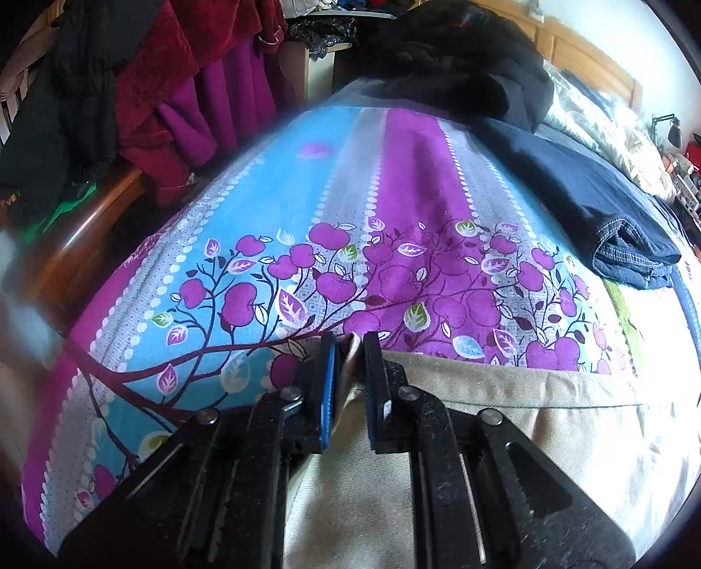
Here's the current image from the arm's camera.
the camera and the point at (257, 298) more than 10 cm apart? yes
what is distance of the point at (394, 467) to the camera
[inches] approximately 3.6 in
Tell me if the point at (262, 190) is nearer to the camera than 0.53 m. yes
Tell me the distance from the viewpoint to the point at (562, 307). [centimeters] approximately 14.0 cm
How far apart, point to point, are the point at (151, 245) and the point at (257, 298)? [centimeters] approximately 11.3 cm
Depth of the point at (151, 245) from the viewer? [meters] approximately 0.170 m
